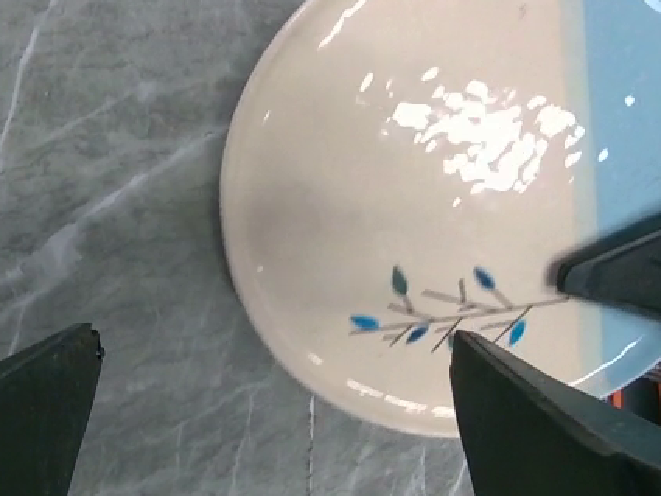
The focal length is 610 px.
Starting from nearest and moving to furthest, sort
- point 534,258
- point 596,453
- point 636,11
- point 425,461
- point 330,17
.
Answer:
point 596,453, point 330,17, point 636,11, point 534,258, point 425,461

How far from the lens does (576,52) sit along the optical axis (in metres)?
0.227

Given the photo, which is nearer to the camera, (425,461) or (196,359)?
(196,359)

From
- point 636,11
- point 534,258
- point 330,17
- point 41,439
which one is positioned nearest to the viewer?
point 41,439

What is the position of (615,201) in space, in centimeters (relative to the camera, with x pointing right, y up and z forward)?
(11.2, 1.8, 24.6)

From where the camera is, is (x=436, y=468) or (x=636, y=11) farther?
(x=436, y=468)

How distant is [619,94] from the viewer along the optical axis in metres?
0.233

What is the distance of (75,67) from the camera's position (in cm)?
21.1

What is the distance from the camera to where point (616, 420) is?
91 mm

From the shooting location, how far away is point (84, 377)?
0.444ft

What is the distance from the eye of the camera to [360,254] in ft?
0.755

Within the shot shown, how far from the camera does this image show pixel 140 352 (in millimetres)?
233

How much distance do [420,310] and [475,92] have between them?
0.276 feet

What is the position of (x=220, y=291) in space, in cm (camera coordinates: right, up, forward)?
(-4.6, -1.8, 25.2)

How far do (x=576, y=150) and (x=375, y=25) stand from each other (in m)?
0.093

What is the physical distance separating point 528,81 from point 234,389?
170mm

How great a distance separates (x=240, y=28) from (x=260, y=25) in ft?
0.033

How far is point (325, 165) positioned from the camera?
0.718ft

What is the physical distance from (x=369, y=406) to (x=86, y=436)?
0.357 ft

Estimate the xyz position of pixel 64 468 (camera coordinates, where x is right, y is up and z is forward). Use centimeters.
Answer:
(-5.6, -4.6, 12.3)

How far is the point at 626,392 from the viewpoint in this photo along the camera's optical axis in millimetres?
456

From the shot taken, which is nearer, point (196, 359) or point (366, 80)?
point (366, 80)

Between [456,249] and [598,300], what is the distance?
0.061 m
